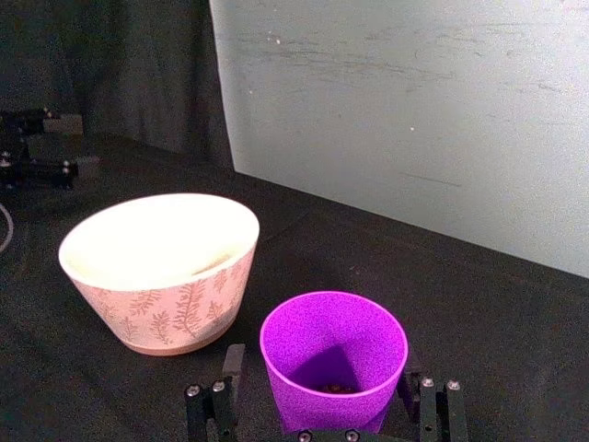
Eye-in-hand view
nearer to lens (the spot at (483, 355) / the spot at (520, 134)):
The spot at (483, 355).
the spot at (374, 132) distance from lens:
74 centimeters.
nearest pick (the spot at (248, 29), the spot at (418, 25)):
The spot at (418, 25).
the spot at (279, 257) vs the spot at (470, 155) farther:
The spot at (470, 155).
